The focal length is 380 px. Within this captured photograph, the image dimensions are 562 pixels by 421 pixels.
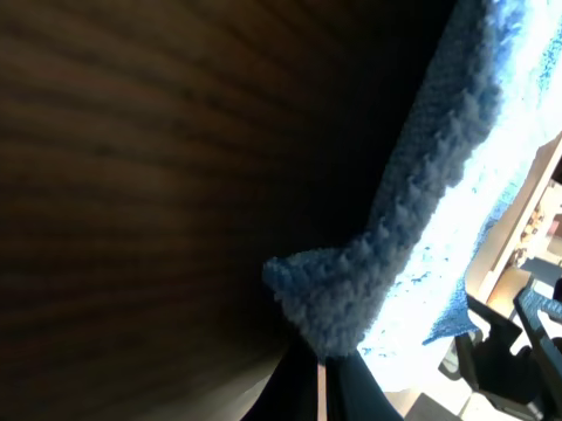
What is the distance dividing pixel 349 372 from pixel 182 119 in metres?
0.05

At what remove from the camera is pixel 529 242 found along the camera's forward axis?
3.488ft

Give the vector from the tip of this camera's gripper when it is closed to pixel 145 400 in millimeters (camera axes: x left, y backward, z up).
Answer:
(29, 31, 3)

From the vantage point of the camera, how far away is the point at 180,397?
0.232ft

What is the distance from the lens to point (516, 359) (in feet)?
0.98

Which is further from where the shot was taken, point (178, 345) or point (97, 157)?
point (178, 345)

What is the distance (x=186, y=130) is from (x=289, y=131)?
0.063ft

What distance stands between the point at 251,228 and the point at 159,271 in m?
0.02

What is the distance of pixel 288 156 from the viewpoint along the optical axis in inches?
2.46

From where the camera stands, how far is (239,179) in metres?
0.06

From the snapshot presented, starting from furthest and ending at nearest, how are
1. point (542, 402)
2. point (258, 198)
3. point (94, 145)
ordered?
1. point (542, 402)
2. point (258, 198)
3. point (94, 145)

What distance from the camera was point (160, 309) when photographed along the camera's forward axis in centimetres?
5.6

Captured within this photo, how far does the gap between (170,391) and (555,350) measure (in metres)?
0.25

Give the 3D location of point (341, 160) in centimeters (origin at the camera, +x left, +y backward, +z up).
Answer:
(-1.2, -7.7, 1.0)

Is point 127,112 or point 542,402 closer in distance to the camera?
point 127,112

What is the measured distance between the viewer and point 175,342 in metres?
0.06

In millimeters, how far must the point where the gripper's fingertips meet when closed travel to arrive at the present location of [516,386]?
271

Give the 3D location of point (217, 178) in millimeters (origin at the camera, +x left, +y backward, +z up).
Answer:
(9, -53, 4)

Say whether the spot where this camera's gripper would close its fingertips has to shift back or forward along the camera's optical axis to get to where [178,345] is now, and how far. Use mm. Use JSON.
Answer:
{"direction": "back", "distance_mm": 31}

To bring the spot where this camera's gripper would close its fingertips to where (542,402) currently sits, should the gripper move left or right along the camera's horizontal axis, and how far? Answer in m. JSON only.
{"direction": "right", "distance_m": 0.179}

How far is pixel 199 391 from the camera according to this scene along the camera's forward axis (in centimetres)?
7.5

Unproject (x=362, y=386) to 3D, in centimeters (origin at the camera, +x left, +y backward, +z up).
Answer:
(-1.4, -6.5, -3.1)

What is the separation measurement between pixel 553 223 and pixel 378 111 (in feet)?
6.01

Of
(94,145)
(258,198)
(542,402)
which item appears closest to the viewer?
(94,145)

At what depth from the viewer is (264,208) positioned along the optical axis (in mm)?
64

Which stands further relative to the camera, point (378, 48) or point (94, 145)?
point (378, 48)
